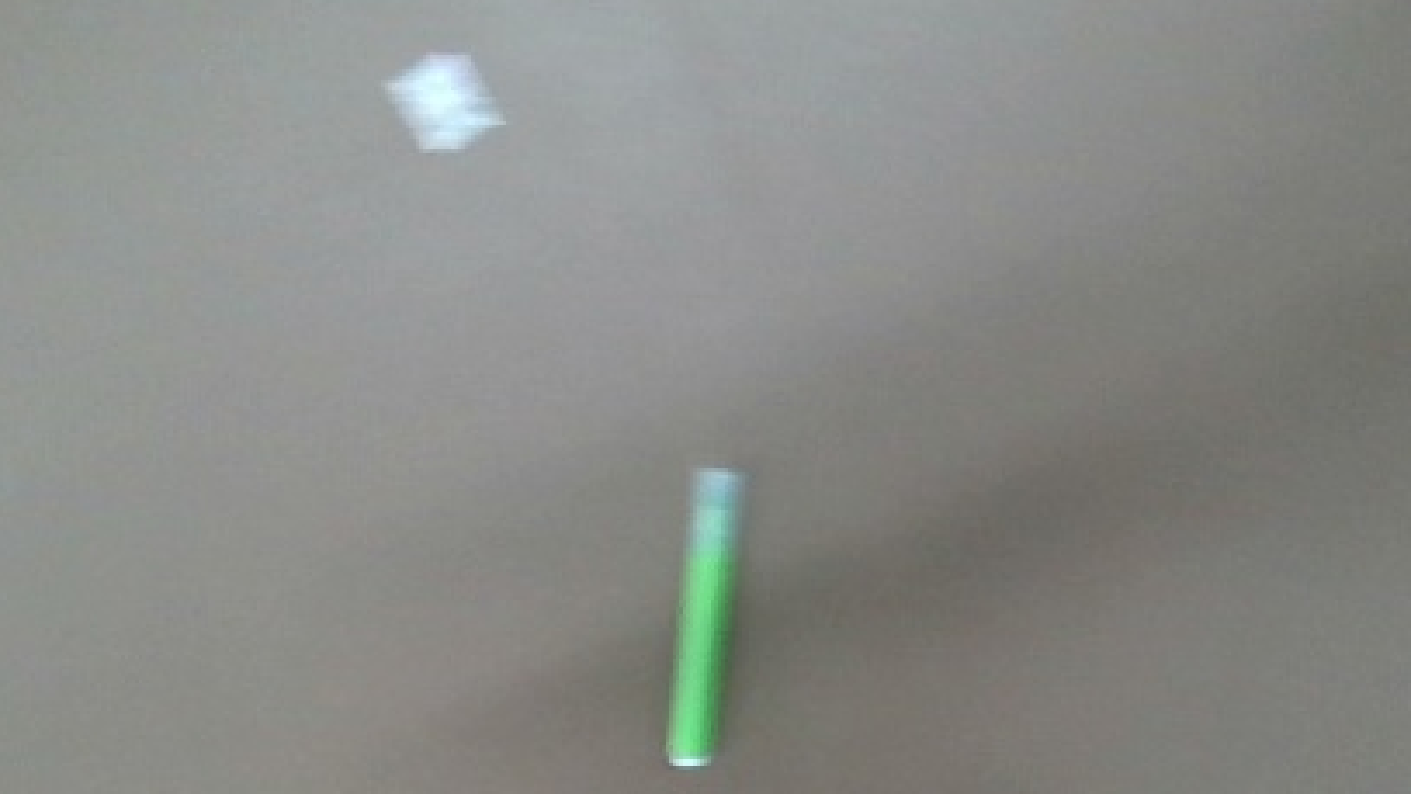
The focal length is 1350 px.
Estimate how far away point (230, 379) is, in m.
0.53
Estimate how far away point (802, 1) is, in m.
0.48
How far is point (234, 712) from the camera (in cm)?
58.1
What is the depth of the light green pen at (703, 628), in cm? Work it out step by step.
True span ~ 12.9 cm
Endpoints: (690, 766), (720, 469)
Span in pixels = sqrt((720 - 690)**2 + (766 - 469)**2) = 299 px
Depth = focal length * true span / span in pixels = 1350 * 12.9 / 299 = 58.2 cm
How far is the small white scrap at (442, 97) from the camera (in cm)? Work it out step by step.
True span ~ 3.4 cm
Endpoints: (420, 59), (469, 143)
Span in pixels = sqrt((469 - 420)**2 + (143 - 59)**2) = 97 px
Depth = focal length * true span / span in pixels = 1350 * 3.4 / 97 = 47.3 cm
